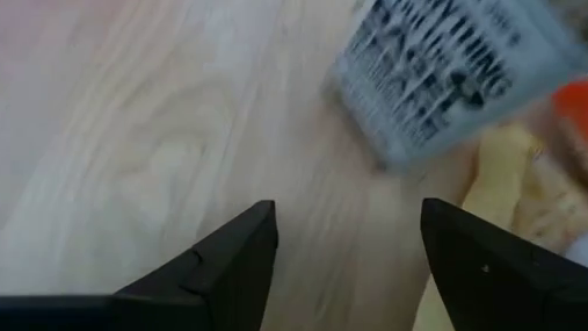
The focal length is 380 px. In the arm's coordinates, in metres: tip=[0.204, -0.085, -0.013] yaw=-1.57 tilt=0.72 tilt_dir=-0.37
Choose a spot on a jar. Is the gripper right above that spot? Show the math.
Jar: at (458, 49)
Going straight down, the gripper lands at: (345, 211)
Error right in the image: about 0.008 m
Error up in the image: about 0.028 m
Image right, in the arm's axes = (cos(yaw), sin(yaw)) = (cos(-1.57), sin(-1.57)) = (0.001, -1.000)
Image up, in the arm's axes = (-sin(yaw), cos(yaw)) = (1.000, 0.001)
Move = error right * image right + error up * image up = 0.008 * (0.001, -1.000) + 0.028 * (1.000, 0.001) = (0.028, -0.008) m
Target = tip + move = (0.204, -0.085) + (0.028, -0.008) = (0.232, -0.093) m
Length of the move = sqrt(0.028^2 + (-0.008)^2) = 0.029 m
Lined up (within 0.02 m)? 0.029 >= 0.02, so no
